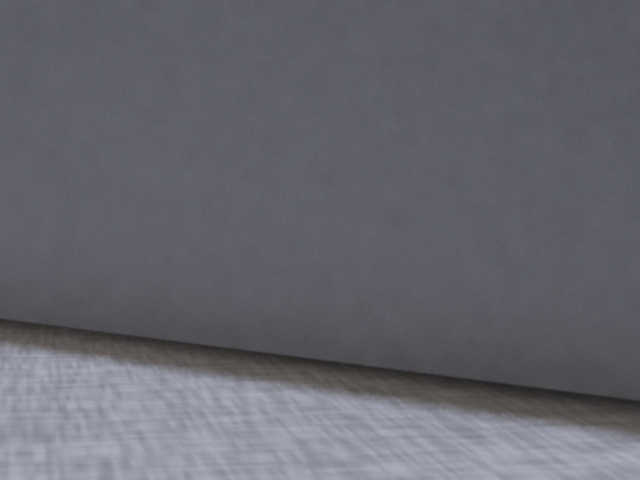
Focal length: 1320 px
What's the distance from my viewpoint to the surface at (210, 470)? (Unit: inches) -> Approx. 8.4 in
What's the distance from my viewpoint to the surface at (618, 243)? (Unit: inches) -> Approx. 10.5 in
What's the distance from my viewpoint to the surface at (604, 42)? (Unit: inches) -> Approx. 10.5 in
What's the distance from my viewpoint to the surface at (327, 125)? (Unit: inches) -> Approx. 12.1 in
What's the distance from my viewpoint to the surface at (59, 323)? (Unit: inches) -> Approx. 14.2 in
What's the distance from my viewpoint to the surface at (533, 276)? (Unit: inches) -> Approx. 11.0 in
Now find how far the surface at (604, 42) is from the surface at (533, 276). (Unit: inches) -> Approx. 2.0 in
